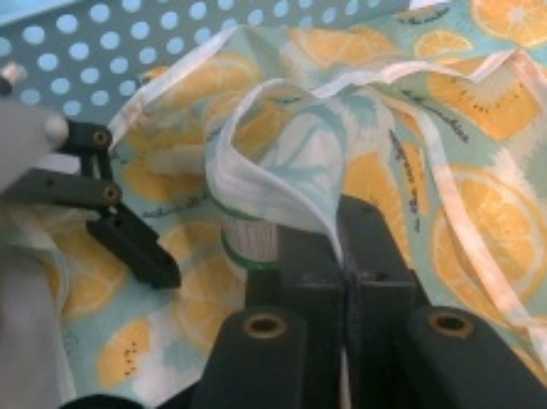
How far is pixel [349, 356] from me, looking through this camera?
8.1 centimeters
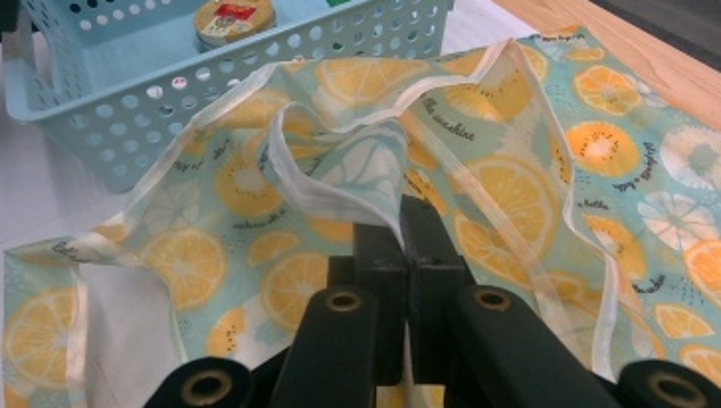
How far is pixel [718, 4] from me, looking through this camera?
136.8 centimeters
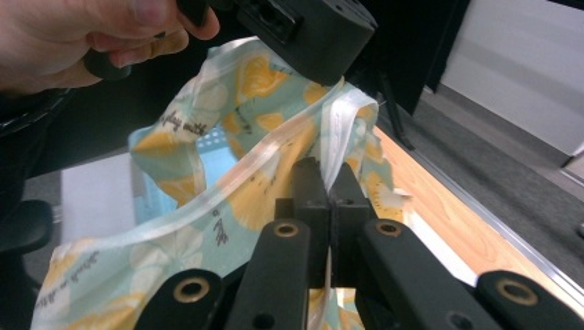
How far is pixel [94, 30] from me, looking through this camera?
12.8 centimeters
